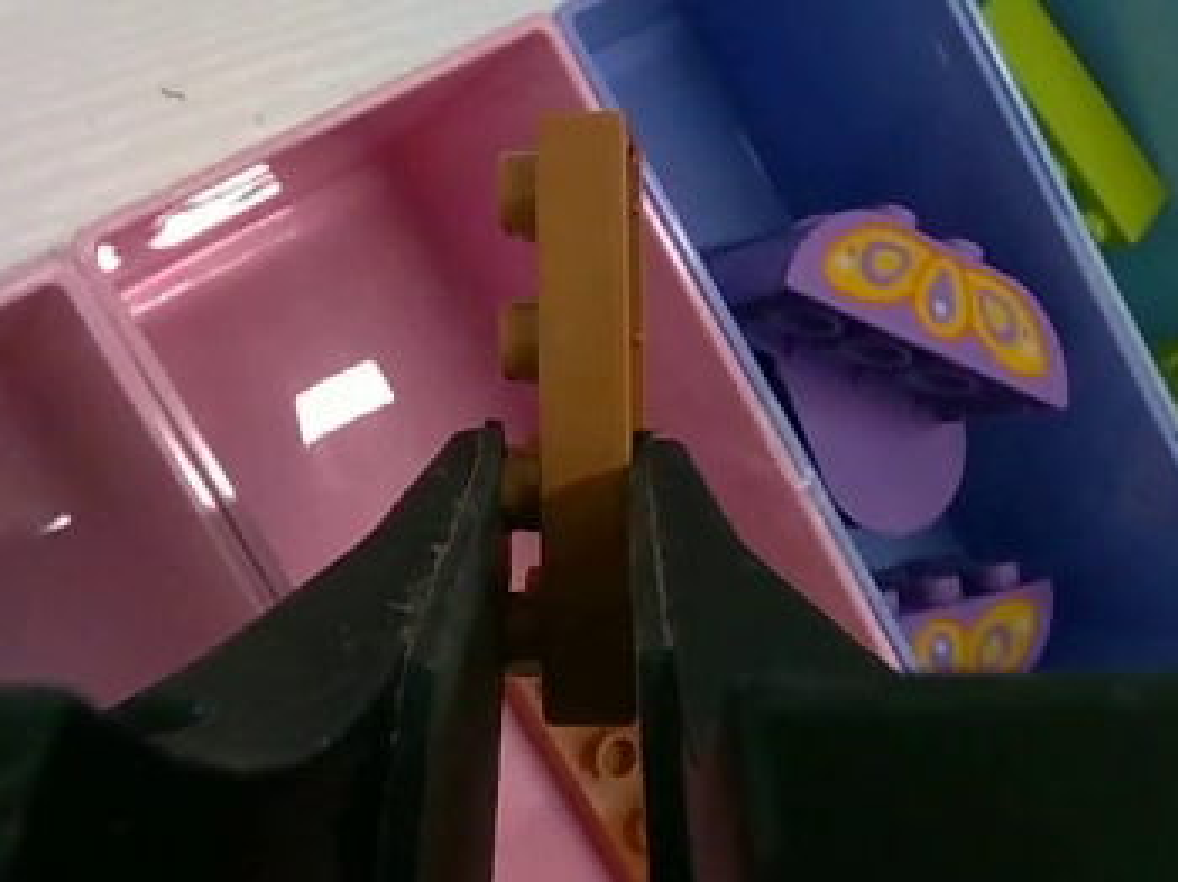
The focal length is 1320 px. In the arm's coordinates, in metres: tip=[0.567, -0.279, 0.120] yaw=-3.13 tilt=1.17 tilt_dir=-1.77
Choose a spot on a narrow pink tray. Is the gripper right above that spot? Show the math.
Narrow pink tray: at (318, 287)
Going straight down, the gripper lands at: (343, 526)
Gap right in the image ≈ -0.009 m
Gap up in the image ≈ 0.041 m
Image right, in the arm's axes = (cos(yaw), sin(yaw)) = (cos(-3.13), sin(-3.13)) = (-1.000, -0.012)
Image up, in the arm's axes = (-sin(yaw), cos(yaw)) = (0.012, -1.000)
Move = gap right × image right + gap up × image up = -0.009 × (-1.000, -0.012) + 0.041 × (0.012, -1.000) = (0.009, -0.041) m
Target = tip + move = (0.567, -0.279) + (0.009, -0.041) = (0.576, -0.320) m
Length of the move = √(0.009² + (-0.041)²) = 0.042 m
Lined up (within 0.02 m)? 0.042 ≥ 0.02, so no
